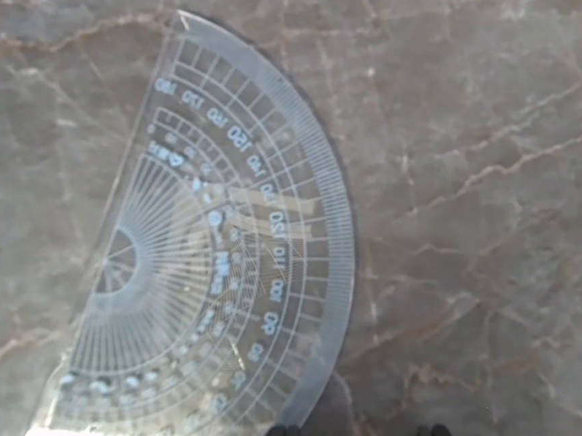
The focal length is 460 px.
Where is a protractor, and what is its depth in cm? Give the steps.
Pixel: (221, 271)
Opposite edges: (93, 256), (341, 343)
Apparent size = √((341 - 93)² + (343 - 256)²) = 263 px
Actual size ≈ 5.7 cm
Depth = focal length · actual size / apparent size = 460 · 5.7 / 263 = 10.0 cm
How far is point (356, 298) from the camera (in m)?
0.101
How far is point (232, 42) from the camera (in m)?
0.103
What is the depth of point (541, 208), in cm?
10.2
